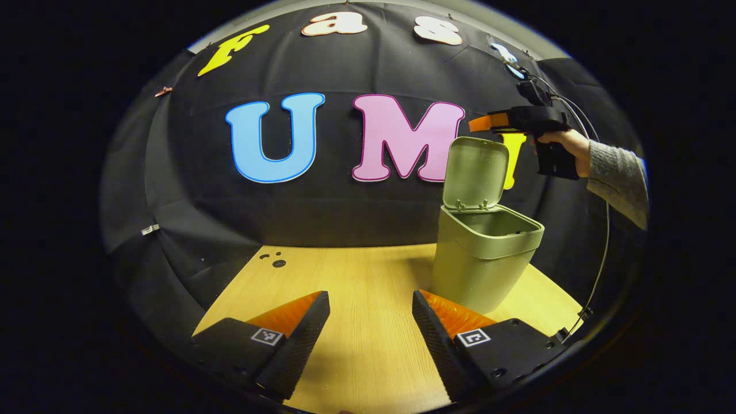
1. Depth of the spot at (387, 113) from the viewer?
The depth is 0.450 m.
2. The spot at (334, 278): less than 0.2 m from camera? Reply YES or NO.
NO
